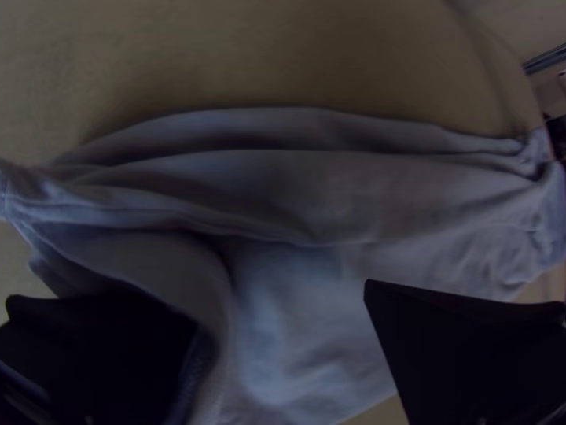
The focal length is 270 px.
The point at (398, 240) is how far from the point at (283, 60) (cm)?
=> 12.2 centimeters
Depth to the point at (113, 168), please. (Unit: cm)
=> Its depth is about 9.6 centimeters.
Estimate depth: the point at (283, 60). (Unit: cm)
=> Looks like 14.1 centimeters.
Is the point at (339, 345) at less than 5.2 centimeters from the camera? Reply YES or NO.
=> NO.
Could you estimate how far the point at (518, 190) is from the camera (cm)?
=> I'd say 18.3 centimeters.
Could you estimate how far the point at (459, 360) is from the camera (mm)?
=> 48 millimeters from the camera.
